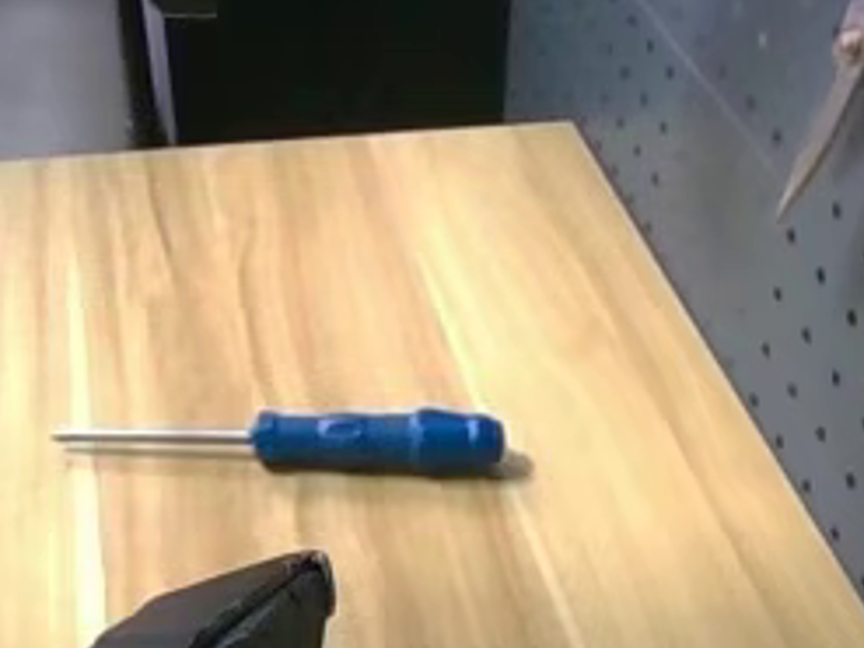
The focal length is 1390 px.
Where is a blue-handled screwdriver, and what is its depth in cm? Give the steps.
Location: (425, 443)
Opposite edges: (61, 443), (505, 443)
Span in pixels = 505 - 61 = 444 px
Physical span: about 15.6 cm
Distance from the camera = focal length * physical span / span in pixels = 1390 * 15.6 / 444 = 48.8 cm
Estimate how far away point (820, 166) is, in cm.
42.9
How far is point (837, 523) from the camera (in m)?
0.459
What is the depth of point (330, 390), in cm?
51.5
